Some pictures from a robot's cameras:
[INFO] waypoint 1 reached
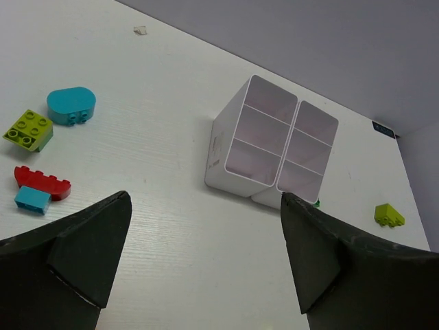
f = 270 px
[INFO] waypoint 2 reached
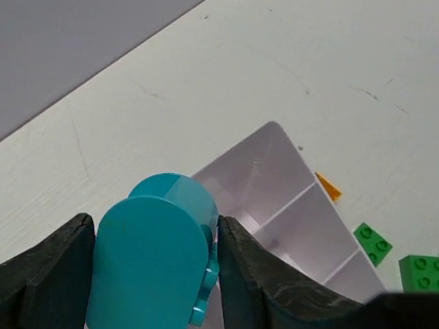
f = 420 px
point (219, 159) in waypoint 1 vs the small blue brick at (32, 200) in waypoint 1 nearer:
small blue brick at (32, 200) in waypoint 1
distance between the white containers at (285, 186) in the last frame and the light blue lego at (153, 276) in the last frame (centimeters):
19
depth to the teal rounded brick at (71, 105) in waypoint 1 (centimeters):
37
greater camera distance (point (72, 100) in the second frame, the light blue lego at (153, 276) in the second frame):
point (72, 100) in the second frame
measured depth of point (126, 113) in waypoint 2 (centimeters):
43
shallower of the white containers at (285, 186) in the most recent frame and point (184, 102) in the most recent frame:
white containers at (285, 186) in the most recent frame
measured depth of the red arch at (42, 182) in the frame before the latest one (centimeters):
32
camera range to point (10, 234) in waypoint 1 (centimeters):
31
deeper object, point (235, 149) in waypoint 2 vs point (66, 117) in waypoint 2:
point (66, 117) in waypoint 2
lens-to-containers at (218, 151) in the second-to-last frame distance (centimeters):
44
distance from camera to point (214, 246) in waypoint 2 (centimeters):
15
